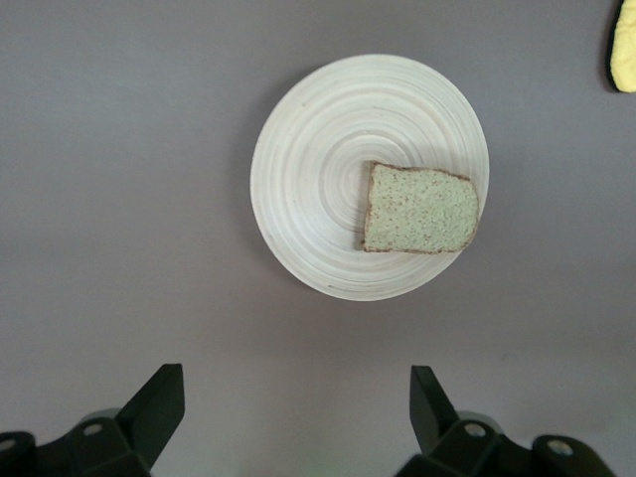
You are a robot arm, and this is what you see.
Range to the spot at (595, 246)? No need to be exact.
Depth: 60cm.
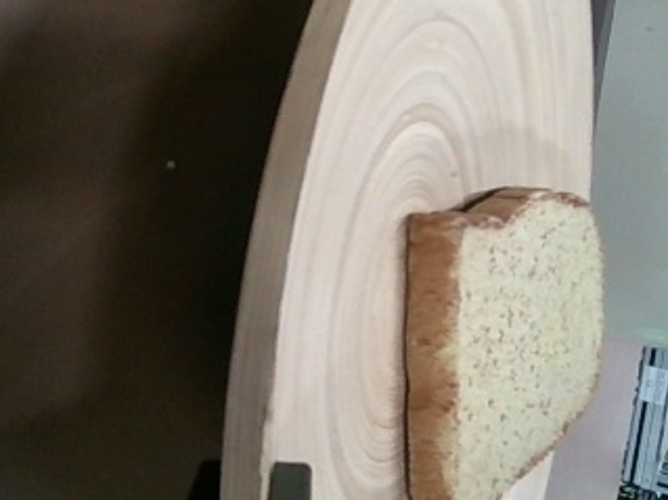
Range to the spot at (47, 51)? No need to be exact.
Depth: 14cm.
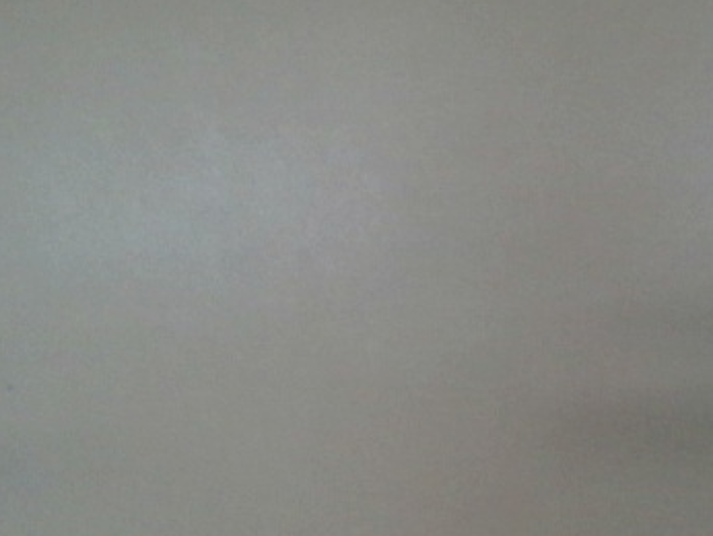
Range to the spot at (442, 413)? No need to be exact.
Depth: 61cm.
